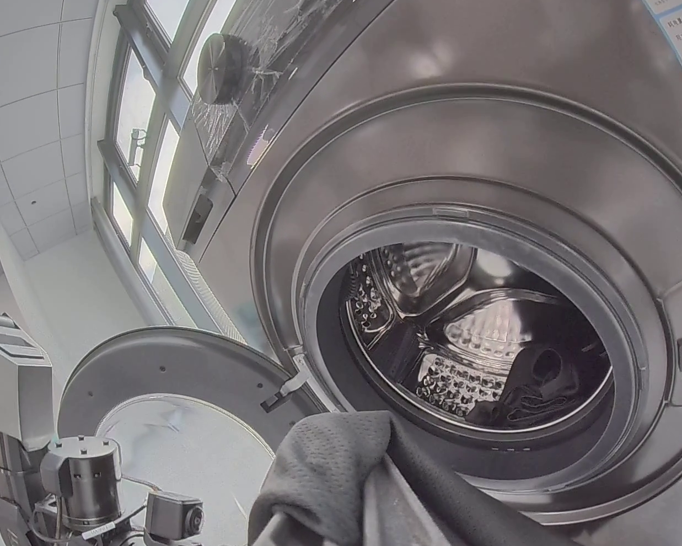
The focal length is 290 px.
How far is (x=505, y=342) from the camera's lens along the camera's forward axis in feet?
1.615

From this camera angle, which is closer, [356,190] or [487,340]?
[356,190]

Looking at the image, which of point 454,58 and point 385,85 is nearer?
point 454,58

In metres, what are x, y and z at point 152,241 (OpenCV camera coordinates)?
(-1.864, -0.332, 2.538)

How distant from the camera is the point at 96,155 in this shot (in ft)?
8.330

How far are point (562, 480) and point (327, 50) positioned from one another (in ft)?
1.286

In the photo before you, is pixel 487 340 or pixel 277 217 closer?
pixel 277 217

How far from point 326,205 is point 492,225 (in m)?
0.127

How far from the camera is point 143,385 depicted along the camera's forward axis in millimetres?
313

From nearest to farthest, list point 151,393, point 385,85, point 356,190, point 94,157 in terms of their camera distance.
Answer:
1. point 385,85
2. point 356,190
3. point 151,393
4. point 94,157

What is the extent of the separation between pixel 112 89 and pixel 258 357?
9.924 feet

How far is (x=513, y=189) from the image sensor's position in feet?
0.465

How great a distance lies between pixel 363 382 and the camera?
14.49 inches

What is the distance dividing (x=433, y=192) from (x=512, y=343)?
17.78 inches

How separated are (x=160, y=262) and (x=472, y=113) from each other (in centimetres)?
304.9

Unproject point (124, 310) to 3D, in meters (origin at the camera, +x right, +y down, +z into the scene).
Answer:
(-2.865, 0.457, 3.220)

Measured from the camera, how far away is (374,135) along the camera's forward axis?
174mm

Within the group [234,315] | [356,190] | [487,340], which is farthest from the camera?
[487,340]

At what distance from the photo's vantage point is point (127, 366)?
0.309 m

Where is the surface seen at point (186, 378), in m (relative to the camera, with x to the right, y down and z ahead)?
(-0.198, 0.132, 0.323)

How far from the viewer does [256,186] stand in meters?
0.249

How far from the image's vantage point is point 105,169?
8.975 feet

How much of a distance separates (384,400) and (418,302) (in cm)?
25.0
